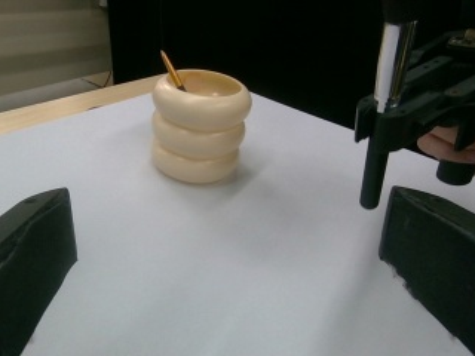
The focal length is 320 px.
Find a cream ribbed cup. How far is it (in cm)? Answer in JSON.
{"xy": [199, 114], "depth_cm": 29.9}
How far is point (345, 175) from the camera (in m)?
0.402
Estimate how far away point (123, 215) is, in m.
0.299
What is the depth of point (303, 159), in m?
0.422
